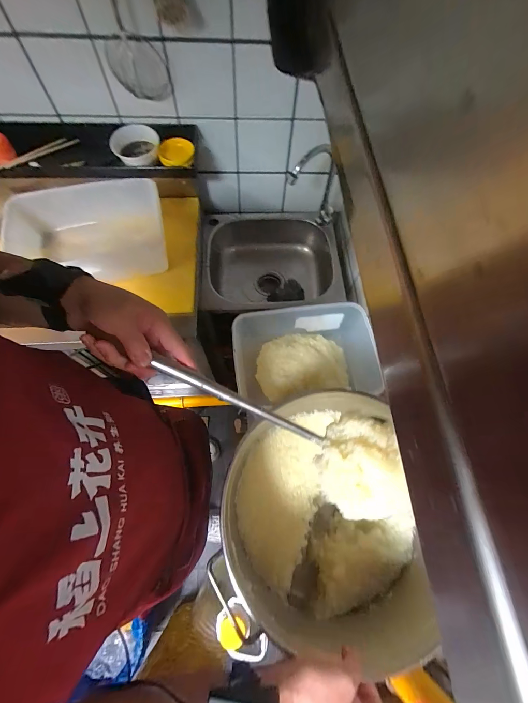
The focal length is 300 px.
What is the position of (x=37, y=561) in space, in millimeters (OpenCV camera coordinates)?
(-158, 147, 208)

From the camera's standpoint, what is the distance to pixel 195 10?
582 mm

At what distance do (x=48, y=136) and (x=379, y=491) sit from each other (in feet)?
3.582

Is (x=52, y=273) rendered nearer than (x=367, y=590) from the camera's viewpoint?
Yes

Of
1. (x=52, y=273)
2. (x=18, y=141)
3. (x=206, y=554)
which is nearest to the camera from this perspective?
(x=52, y=273)

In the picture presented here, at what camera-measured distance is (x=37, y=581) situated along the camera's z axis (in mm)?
206

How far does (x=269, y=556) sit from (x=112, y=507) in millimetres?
349

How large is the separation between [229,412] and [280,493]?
0.892 m

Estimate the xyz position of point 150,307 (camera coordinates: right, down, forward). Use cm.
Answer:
(-13.4, -5.2, 35.4)

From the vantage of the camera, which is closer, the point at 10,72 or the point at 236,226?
the point at 10,72

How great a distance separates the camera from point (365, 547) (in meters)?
0.551

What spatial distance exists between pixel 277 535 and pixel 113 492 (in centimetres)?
35.2

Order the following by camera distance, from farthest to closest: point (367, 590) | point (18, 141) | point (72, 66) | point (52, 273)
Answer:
point (18, 141) → point (72, 66) → point (367, 590) → point (52, 273)

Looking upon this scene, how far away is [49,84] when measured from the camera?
69.2 cm

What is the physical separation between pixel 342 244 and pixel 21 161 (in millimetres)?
909

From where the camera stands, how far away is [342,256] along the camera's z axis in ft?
3.394

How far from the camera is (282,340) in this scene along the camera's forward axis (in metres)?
0.720

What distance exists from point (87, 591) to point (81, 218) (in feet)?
2.885

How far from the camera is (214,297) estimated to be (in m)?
0.860

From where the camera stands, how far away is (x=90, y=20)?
59.1 centimetres

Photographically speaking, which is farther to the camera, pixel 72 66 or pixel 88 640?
pixel 72 66

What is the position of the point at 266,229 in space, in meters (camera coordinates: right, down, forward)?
(0.010, -0.415, 1.018)

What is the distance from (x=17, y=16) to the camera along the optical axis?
23.11 inches
